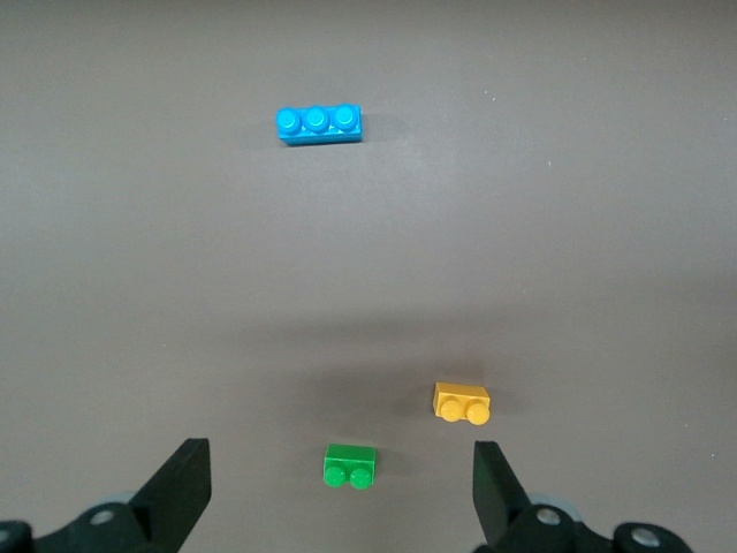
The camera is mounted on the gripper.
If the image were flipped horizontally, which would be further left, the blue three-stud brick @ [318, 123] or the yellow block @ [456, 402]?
The yellow block
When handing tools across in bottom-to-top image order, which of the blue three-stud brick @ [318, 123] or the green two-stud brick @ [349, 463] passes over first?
The green two-stud brick
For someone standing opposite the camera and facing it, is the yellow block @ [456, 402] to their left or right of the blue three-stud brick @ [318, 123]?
Left
